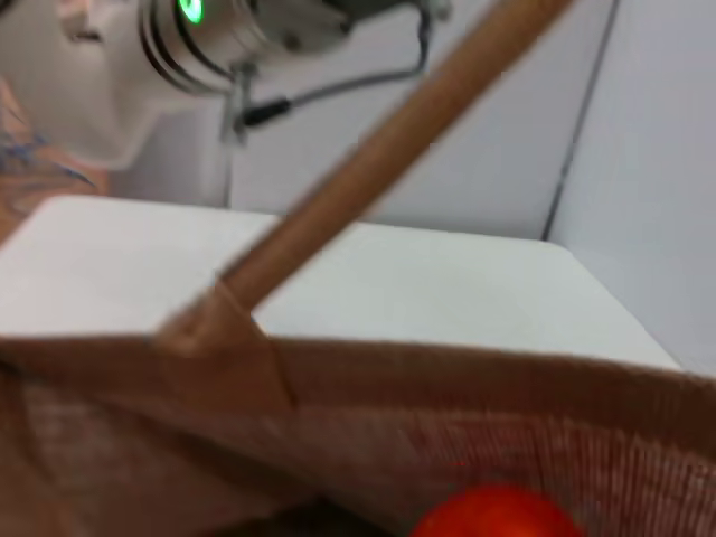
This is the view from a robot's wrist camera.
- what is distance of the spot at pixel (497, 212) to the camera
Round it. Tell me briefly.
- Somewhere near 81 cm.
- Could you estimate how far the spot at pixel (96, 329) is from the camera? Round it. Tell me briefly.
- Estimated at 49 cm.
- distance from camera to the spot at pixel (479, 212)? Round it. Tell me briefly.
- 81 cm from the camera.
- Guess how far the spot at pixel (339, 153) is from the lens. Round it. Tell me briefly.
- Close to 76 cm.
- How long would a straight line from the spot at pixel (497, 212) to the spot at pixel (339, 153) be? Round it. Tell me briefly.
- Best guess: 20 cm.
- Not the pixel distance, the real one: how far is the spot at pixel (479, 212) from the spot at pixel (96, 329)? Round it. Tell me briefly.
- The distance is about 47 cm.
